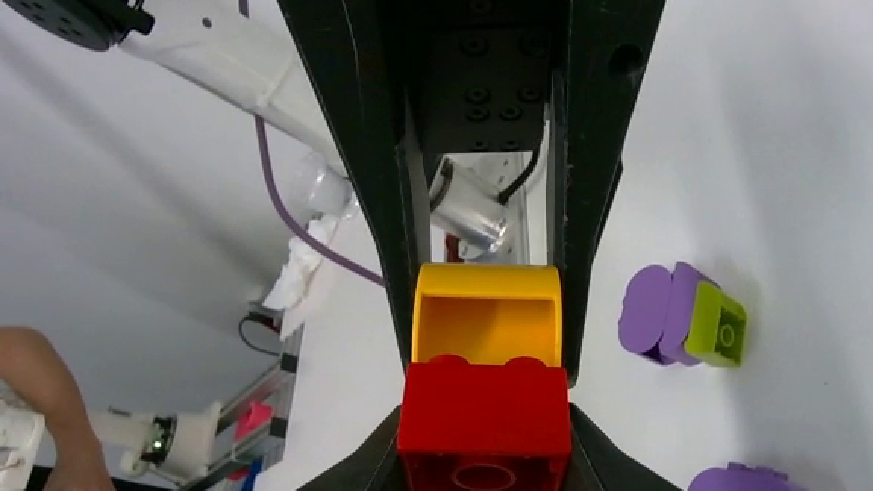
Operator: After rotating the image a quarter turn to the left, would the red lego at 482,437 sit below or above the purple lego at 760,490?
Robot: below
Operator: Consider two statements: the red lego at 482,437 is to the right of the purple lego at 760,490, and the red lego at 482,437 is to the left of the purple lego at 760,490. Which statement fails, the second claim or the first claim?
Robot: the first claim
